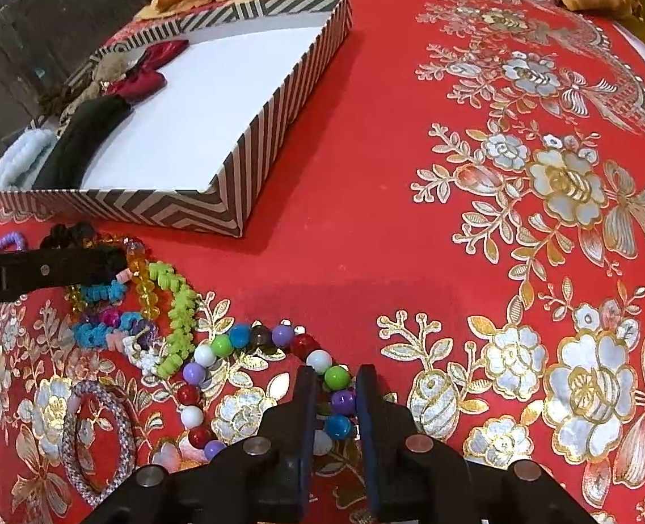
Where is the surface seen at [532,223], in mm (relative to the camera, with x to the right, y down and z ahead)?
(98, -19, 143)

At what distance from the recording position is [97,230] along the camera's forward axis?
0.193 m

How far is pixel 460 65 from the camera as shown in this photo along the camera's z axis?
0.208 metres

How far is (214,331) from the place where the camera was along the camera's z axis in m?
0.147

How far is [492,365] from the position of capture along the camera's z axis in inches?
4.66

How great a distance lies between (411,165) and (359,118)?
48 millimetres

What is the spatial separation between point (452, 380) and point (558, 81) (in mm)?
230

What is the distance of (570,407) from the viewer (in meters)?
0.102

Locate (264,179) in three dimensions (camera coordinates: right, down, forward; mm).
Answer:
(-30, -42, 175)

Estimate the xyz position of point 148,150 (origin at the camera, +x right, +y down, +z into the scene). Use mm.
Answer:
(-124, -81, 220)

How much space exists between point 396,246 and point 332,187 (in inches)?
1.85

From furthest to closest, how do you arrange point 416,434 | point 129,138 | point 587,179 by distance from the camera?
point 129,138, point 587,179, point 416,434

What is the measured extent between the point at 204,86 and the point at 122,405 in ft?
0.773

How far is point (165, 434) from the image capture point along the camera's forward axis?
12.8 cm

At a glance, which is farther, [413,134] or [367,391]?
[413,134]

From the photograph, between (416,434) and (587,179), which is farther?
(587,179)

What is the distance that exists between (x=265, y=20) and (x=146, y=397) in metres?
0.314

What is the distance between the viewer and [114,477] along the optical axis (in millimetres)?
120

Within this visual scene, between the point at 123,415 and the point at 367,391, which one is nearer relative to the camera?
the point at 367,391

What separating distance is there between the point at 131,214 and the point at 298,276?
0.103 meters

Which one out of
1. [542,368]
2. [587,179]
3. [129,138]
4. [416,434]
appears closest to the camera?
[416,434]

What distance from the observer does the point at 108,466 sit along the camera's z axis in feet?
0.406

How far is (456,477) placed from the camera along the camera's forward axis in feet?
0.199
